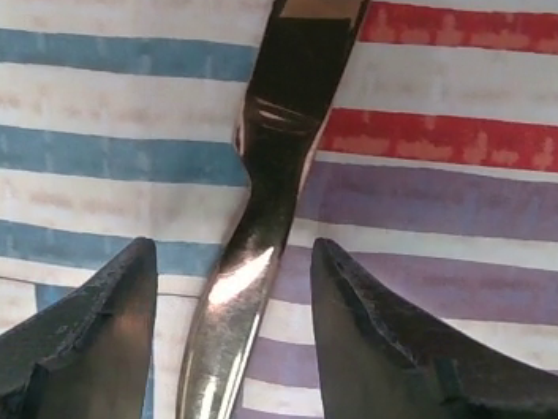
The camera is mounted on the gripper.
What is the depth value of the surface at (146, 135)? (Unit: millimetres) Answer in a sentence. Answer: It's about 145 mm away.
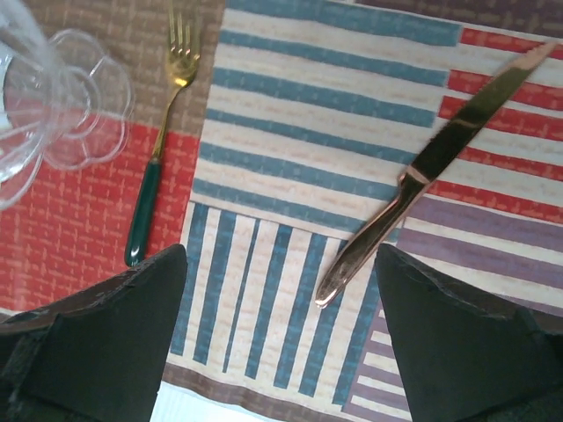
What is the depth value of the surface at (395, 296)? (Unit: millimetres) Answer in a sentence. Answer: It's about 124 mm away.
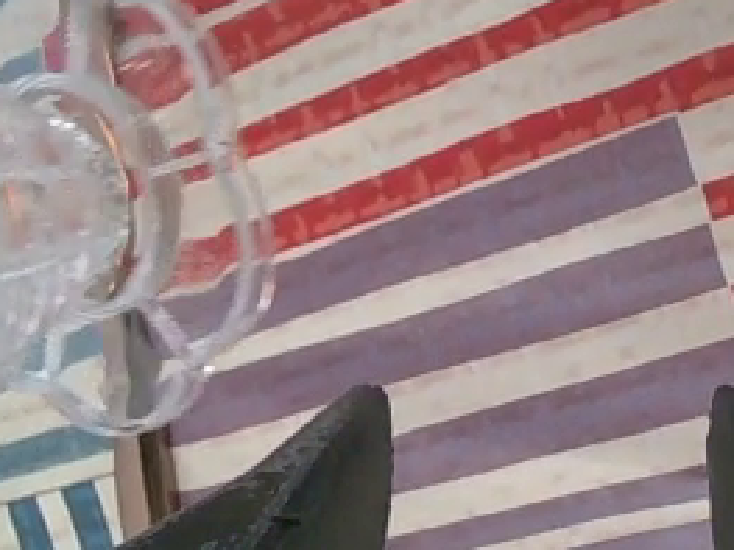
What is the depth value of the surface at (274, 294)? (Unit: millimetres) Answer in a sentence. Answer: It's about 295 mm away.
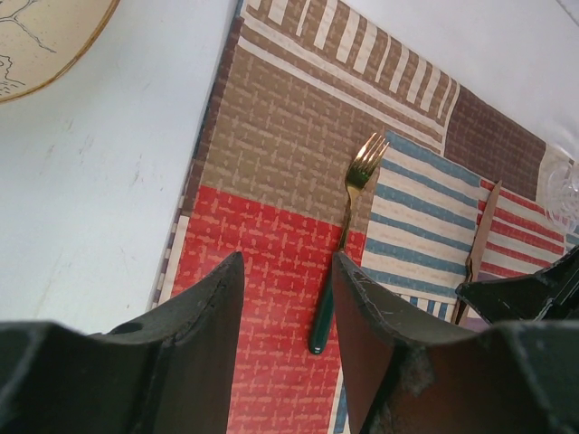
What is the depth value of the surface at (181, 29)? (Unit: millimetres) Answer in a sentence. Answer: It's about 244 mm away.
